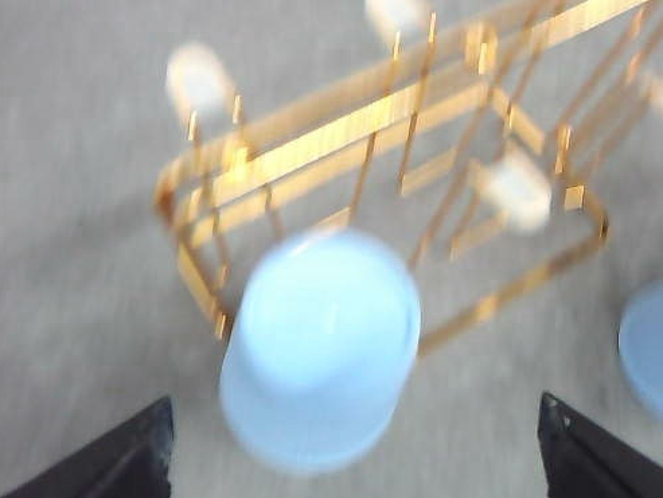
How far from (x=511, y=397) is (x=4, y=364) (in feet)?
0.904

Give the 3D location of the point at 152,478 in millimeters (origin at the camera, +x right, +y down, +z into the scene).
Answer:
(-32, 41, 109)

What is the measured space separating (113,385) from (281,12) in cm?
27.1

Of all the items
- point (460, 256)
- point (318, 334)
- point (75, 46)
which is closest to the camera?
point (318, 334)

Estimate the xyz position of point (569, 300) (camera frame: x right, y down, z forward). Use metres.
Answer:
(0.141, 0.031, 0.356)

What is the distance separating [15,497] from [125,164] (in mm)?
320

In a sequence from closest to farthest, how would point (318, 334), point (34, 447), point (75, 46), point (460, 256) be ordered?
point (318, 334) < point (34, 447) < point (460, 256) < point (75, 46)

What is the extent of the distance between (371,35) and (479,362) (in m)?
0.236

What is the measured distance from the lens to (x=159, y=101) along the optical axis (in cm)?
40.2

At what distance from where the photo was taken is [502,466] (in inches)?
12.60

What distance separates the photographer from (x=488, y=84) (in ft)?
1.352

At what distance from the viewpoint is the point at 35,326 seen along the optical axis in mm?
343

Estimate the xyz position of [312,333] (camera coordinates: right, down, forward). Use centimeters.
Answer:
(-0.7, 3.1, 22.6)

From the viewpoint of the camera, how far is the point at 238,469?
31.7cm

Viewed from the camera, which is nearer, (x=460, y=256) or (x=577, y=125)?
(x=460, y=256)

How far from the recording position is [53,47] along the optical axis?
1.362 ft

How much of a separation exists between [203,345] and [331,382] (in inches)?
5.13

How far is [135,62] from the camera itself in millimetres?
413

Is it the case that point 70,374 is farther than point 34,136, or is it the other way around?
point 34,136

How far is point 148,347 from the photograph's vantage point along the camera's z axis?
0.340m

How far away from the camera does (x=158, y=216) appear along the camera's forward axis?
0.372 metres

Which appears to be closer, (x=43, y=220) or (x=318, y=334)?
(x=318, y=334)

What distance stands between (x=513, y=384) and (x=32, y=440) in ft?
0.842
